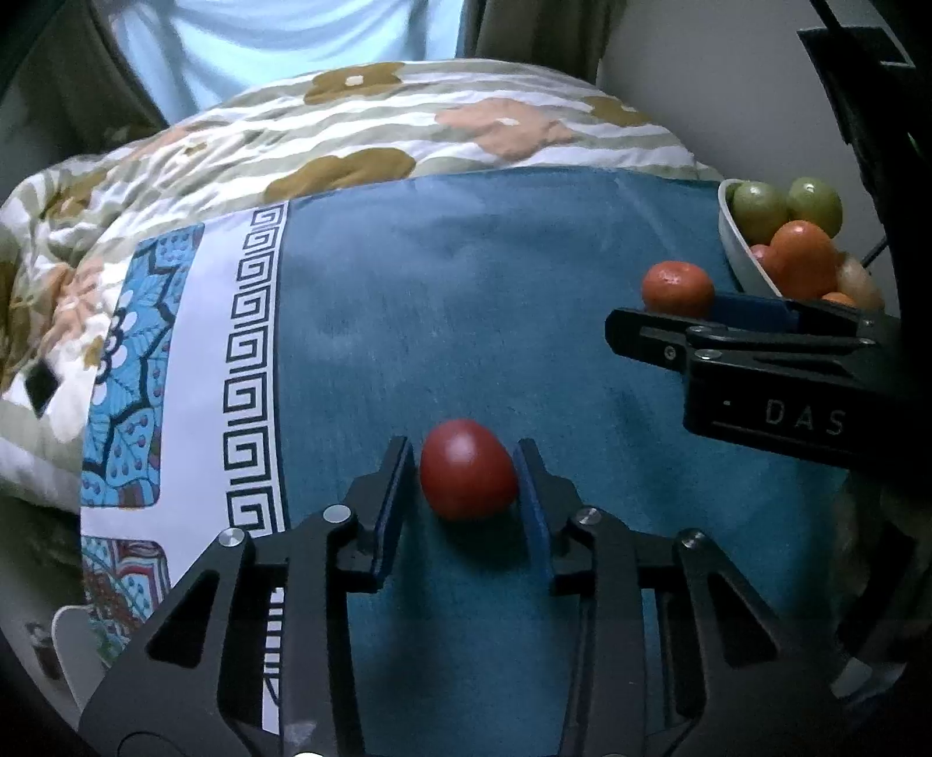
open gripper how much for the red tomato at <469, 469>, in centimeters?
About 3cm

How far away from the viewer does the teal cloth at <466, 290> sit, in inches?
About 7in

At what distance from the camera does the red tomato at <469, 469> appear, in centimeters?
About 10cm

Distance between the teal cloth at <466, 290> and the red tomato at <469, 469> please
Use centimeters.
About 9cm

